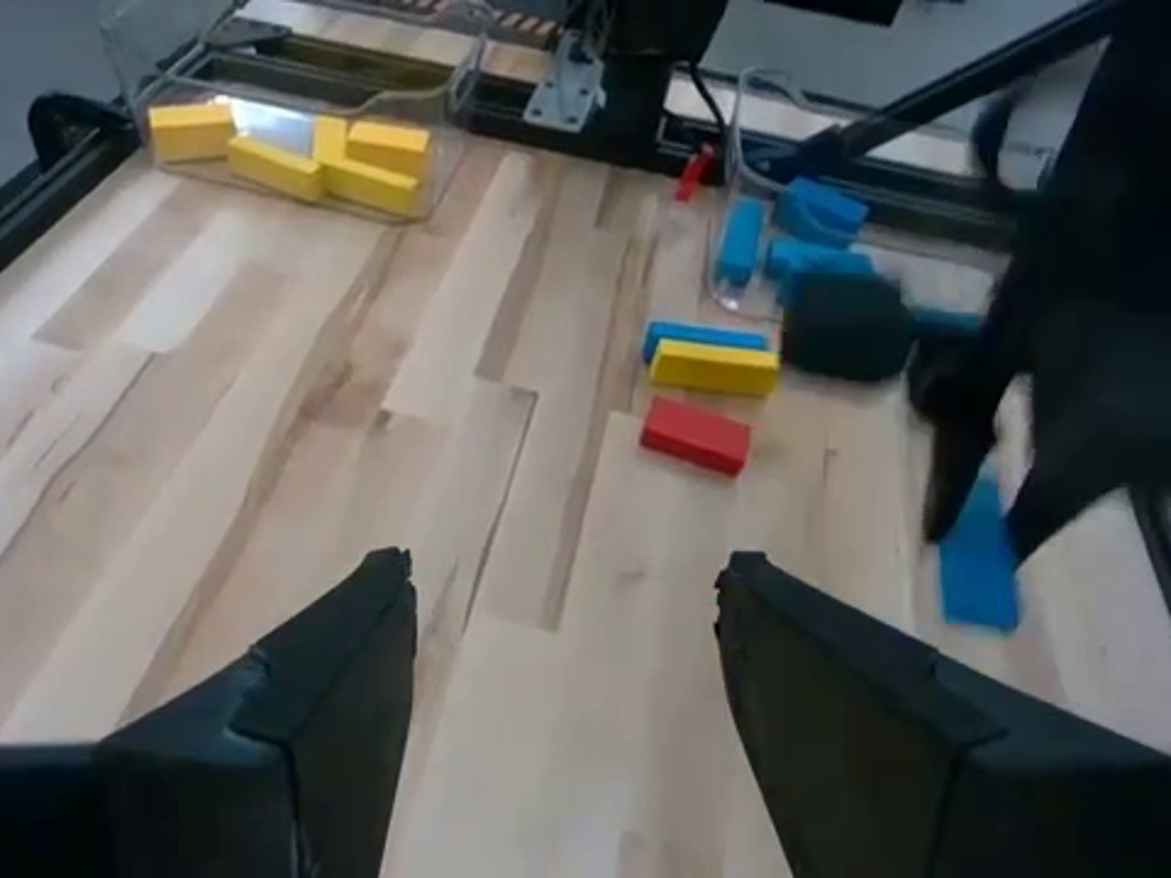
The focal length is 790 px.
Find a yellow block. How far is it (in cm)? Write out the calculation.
Position in the image: (698, 367)
Edges: (656, 360), (777, 376)
Size in the image = √((777 - 656)² + (376 - 360)²) = 122 px
Actual size ≈ 7.5 cm
Distance from the camera = focal length · actual size / size in the image = 790 · 7.5 / 122 = 48.6 cm
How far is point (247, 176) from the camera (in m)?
0.595
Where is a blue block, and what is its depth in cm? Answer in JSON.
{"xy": [981, 601], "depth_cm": 29.3}
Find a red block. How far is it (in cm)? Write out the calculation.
Position in the image: (689, 430)
Edges: (648, 419), (747, 452)
Size in the image = √((747 - 648)² + (452 - 419)²) = 104 px
Actual size ≈ 6.0 cm
Distance from the camera = focal length · actual size / size in the image = 790 · 6.0 / 104 = 45.6 cm
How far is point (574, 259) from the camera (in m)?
0.577
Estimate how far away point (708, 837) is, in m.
0.331
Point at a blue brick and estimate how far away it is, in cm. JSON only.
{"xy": [742, 230], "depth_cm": 58.2}
